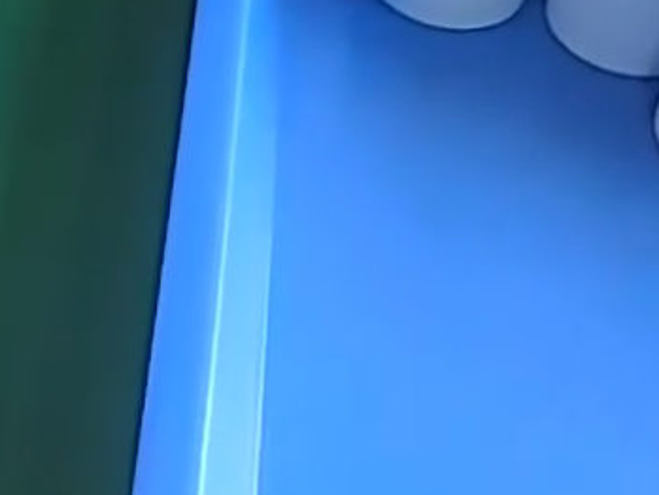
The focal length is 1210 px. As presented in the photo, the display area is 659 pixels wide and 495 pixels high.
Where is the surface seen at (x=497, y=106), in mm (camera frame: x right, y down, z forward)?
(53, -45, 385)

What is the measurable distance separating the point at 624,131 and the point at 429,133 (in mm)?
62

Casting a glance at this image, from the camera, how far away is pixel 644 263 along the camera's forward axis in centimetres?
38.4

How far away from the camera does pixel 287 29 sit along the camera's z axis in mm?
404

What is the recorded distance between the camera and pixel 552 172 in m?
0.392

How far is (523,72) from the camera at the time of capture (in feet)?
1.241

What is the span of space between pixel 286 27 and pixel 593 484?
17.7cm

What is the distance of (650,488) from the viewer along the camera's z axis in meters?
0.383

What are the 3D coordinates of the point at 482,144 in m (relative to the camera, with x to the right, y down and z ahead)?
(0.049, -0.034, 0.393)

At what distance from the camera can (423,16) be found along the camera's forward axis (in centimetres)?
36.9

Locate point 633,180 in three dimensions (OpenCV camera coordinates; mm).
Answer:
(93, -21, 377)

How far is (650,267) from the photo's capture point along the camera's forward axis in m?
0.383

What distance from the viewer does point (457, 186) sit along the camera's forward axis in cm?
40.2

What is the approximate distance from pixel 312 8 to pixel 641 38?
10.9cm

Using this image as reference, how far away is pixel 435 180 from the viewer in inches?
15.91
